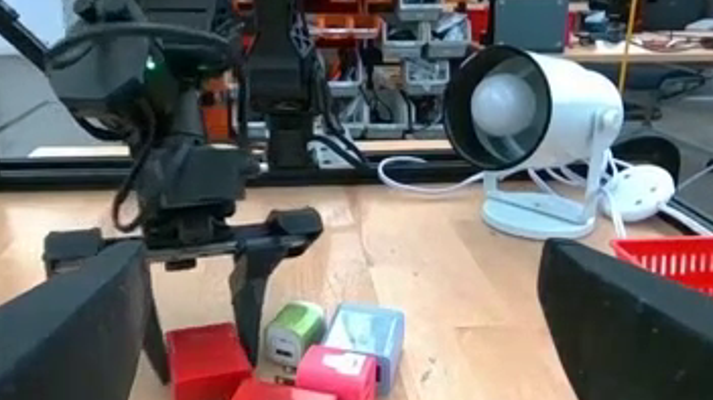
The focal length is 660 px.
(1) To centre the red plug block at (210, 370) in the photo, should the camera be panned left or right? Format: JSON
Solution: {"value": "left"}
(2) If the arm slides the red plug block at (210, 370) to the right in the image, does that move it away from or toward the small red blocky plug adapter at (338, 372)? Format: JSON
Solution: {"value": "toward"}
